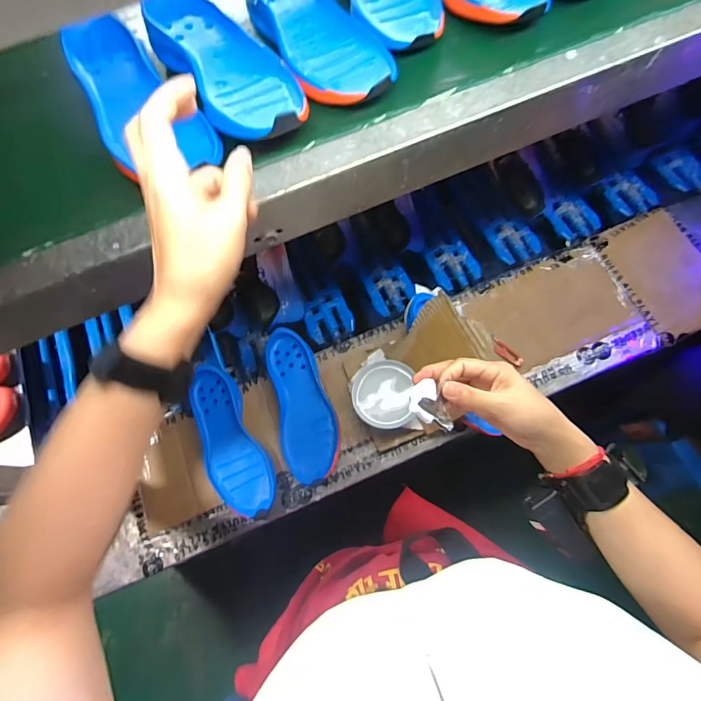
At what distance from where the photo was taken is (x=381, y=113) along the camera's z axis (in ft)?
1.371

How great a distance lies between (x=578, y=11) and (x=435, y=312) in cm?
39.0

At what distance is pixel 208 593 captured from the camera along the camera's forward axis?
133.1 centimetres

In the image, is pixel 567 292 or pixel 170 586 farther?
pixel 170 586

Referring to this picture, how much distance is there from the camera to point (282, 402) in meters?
0.676

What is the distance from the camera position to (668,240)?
740 millimetres

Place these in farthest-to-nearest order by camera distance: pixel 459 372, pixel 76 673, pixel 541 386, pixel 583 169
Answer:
pixel 583 169
pixel 541 386
pixel 459 372
pixel 76 673

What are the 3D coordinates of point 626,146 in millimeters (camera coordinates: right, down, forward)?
(600, -442, 851)

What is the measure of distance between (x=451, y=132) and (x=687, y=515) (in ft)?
5.873

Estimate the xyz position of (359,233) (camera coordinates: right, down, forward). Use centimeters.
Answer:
(2.0, -24.1, 81.6)

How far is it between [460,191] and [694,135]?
51.4 cm

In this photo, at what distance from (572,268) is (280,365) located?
1.895 ft

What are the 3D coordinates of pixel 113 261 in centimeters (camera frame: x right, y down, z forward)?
(-23.1, -8.7, 38.8)

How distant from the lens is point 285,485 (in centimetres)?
66.7

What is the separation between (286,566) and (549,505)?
4.084 ft

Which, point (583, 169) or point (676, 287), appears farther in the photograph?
point (583, 169)

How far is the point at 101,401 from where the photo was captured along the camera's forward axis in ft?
0.813

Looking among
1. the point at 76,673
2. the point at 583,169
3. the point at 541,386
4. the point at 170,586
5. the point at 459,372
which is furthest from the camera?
the point at 170,586

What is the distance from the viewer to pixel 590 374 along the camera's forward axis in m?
0.699

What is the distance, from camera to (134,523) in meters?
0.667

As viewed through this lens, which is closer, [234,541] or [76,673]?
[76,673]

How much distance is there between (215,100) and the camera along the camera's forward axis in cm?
39.4

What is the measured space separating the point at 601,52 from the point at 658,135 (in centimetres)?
58.0
